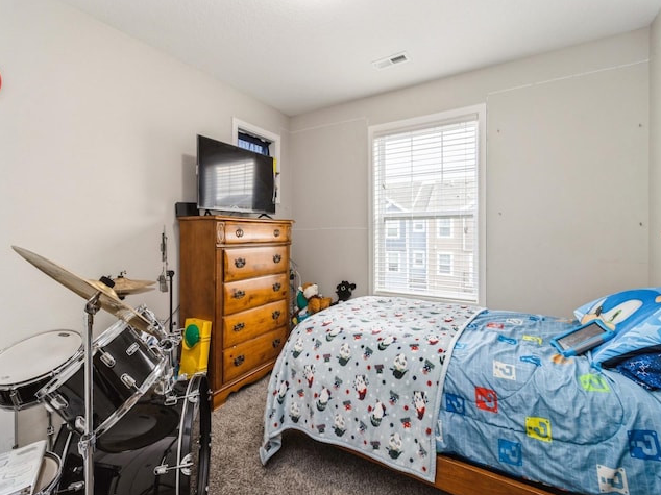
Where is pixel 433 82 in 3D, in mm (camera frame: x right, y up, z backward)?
(952, 1529, -2879)

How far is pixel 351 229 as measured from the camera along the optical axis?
3.35 metres

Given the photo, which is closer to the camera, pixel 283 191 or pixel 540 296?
pixel 540 296

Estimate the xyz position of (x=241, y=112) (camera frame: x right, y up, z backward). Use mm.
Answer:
(-887, 1347, -3081)

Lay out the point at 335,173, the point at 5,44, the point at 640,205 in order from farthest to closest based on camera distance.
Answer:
the point at 335,173 > the point at 640,205 > the point at 5,44

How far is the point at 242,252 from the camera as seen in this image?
244cm

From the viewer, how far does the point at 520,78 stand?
2.52 meters

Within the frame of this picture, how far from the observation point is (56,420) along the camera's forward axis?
72.8 inches

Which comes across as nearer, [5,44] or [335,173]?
[5,44]

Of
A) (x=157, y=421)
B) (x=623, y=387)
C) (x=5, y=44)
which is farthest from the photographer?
(x=5, y=44)

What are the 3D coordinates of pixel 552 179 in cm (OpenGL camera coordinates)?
(173, 53, -243)

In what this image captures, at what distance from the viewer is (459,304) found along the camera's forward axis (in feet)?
8.47

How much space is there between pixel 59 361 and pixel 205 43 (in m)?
2.25

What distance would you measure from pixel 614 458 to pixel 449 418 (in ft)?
1.77

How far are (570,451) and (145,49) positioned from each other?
3369mm

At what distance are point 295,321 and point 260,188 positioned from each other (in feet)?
4.69

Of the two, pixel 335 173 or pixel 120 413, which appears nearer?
pixel 120 413

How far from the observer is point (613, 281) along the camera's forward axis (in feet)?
7.39

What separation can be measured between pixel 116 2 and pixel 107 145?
85 cm

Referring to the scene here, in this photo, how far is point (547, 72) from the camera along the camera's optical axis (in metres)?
2.42

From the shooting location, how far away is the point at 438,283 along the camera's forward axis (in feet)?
9.51

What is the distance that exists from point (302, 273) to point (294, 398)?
1998 millimetres

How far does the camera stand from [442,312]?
2177mm
